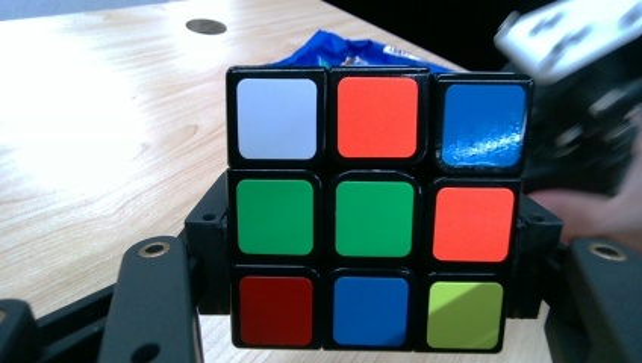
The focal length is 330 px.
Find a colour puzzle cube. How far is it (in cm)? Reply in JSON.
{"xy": [376, 150], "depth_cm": 6.7}
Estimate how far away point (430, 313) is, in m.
0.070
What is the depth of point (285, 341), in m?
0.073
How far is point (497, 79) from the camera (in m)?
0.064
